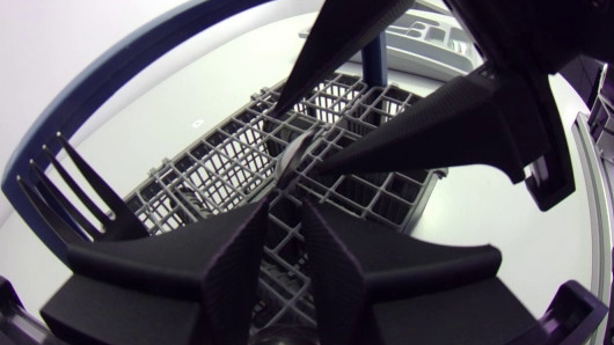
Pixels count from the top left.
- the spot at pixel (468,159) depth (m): 0.071
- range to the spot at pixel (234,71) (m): 0.520
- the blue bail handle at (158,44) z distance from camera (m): 0.063
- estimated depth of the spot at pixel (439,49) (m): 0.422
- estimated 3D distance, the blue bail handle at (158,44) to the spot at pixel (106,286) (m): 0.068
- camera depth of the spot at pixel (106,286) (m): 0.035
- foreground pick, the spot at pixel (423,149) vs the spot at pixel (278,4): spot at pixel (423,149)
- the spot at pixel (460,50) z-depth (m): 0.491
